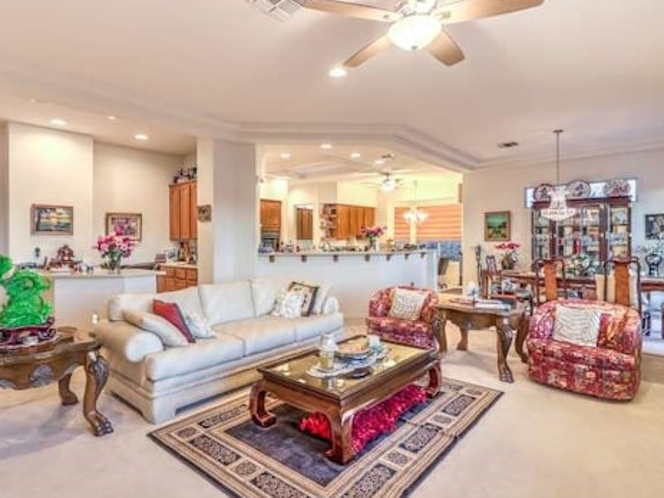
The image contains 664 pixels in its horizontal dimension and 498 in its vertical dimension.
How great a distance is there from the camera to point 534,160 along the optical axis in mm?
7826

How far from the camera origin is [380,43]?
8.71ft

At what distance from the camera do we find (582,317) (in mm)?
3838

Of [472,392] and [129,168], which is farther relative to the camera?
[129,168]

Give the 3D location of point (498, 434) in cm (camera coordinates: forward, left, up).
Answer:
(295, -115, -128)

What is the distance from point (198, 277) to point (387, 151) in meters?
3.63

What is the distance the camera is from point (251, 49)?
3.34 meters

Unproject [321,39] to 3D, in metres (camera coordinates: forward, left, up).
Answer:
(3.18, 0.08, 1.64)

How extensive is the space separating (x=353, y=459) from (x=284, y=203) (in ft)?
25.9

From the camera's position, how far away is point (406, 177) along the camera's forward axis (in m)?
10.3

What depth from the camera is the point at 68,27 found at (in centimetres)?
295

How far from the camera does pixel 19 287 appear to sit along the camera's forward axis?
262 cm

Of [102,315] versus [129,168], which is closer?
[102,315]

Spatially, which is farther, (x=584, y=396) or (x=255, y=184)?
(x=255, y=184)

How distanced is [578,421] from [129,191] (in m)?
6.84

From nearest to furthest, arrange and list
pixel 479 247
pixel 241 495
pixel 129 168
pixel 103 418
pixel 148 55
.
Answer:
1. pixel 241 495
2. pixel 103 418
3. pixel 148 55
4. pixel 129 168
5. pixel 479 247

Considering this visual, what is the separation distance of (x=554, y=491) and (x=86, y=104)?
16.6 feet

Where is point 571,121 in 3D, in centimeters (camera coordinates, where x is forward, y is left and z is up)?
(567, -323, 173)

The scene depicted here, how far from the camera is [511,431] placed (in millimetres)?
2996

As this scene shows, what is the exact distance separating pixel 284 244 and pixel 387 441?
4640 mm

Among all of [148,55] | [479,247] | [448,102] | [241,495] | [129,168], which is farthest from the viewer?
[479,247]

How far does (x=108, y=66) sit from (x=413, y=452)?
159 inches

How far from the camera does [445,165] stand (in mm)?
7675
